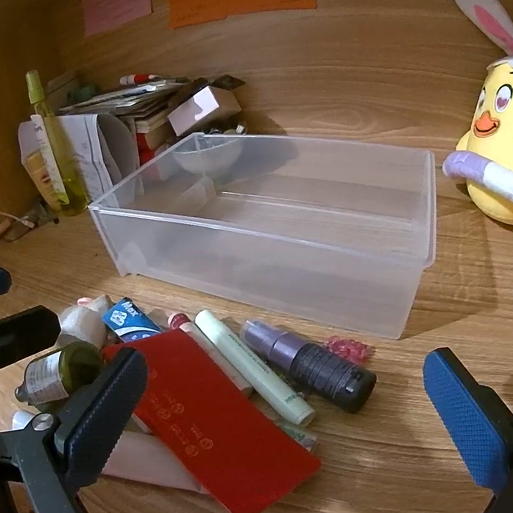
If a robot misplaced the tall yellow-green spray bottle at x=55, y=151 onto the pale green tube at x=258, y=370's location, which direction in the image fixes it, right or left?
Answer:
left
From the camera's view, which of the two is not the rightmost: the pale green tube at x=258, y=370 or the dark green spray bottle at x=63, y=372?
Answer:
the dark green spray bottle
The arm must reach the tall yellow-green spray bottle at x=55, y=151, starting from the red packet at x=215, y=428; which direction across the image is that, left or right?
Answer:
left
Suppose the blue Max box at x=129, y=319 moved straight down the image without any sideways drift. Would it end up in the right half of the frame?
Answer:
no
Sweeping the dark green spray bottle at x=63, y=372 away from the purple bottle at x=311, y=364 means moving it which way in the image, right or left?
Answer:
left
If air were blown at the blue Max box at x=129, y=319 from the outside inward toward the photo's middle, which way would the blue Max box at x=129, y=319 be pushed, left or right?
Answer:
right
